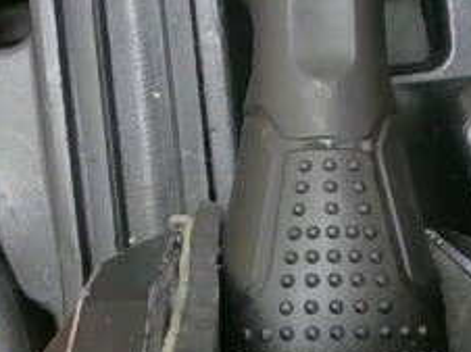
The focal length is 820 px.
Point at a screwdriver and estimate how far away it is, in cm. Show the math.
Position in the image: (332, 342)
Opposite edges: (232, 195), (413, 195)
Size in pixels = 413 − 232 = 181 px
Actual size ≈ 1.8 cm
Distance from the camera = focal length × actual size ÷ size in pixels = 820 × 1.8 ÷ 181 = 8.2 cm
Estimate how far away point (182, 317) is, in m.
0.068
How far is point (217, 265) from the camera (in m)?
0.080
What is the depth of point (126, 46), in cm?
10.5
